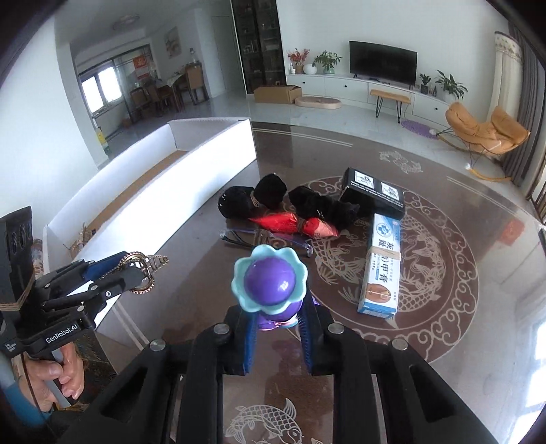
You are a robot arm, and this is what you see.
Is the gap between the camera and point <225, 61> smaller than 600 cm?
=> yes
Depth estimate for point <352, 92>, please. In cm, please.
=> 212.8 cm
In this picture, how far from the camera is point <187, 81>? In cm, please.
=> 295.1 cm
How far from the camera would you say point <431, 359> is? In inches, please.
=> 6.3 in
